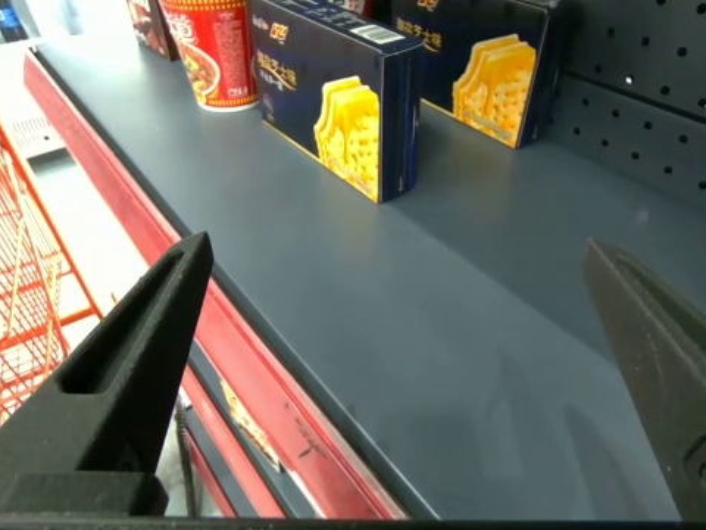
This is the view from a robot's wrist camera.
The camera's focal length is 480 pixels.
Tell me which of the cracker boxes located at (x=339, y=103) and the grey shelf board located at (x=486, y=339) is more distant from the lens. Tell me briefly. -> That would be the cracker boxes.
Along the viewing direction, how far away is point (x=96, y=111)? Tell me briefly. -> About 18.3 inches.
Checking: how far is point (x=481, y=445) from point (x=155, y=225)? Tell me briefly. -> Around 10.4 inches.
